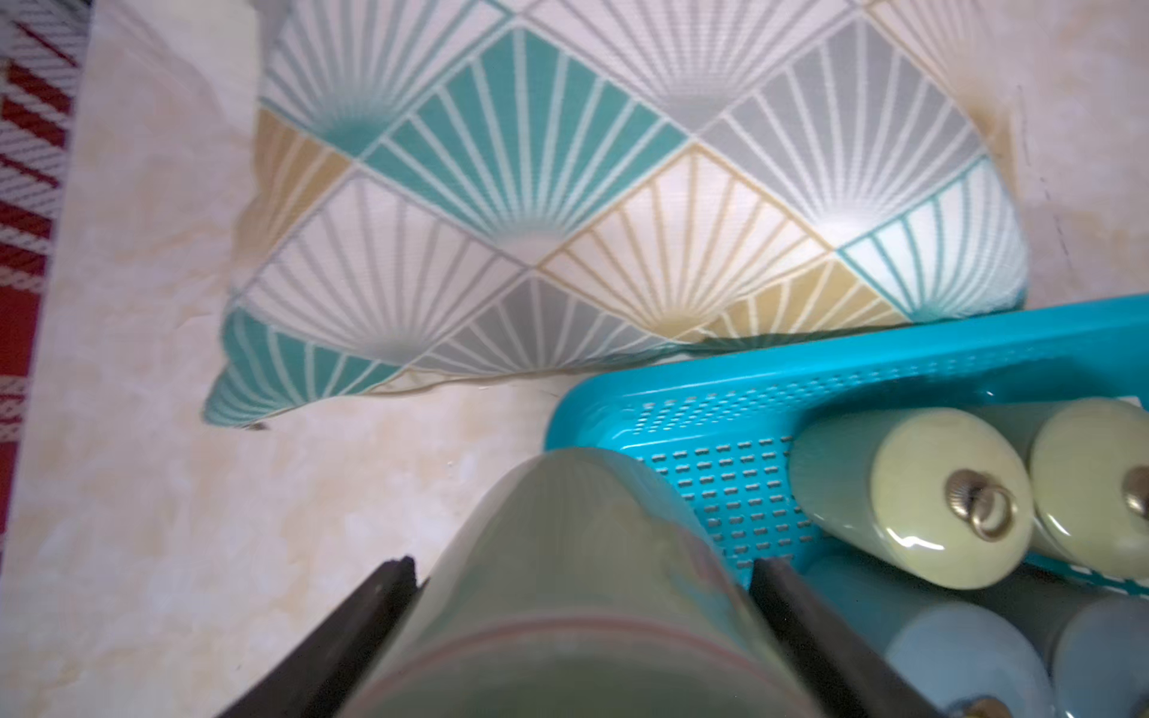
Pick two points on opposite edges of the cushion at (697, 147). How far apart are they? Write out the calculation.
Real span ≈ 30.5 cm
Edge pixels: (249, 216), (994, 103)
Span in the image = √((994 - 249)² + (216 - 103)²) = 754 px
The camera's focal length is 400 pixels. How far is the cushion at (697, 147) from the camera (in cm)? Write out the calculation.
Distance = focal length · real span / span in the image = 400 · 30.5 / 754 = 16.2 cm
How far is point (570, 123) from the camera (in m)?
0.14
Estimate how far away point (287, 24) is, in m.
0.15
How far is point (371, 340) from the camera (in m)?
0.17
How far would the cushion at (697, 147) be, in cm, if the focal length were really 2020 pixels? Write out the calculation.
Distance = focal length · real span / span in the image = 2020 · 30.5 / 754 = 81.7 cm
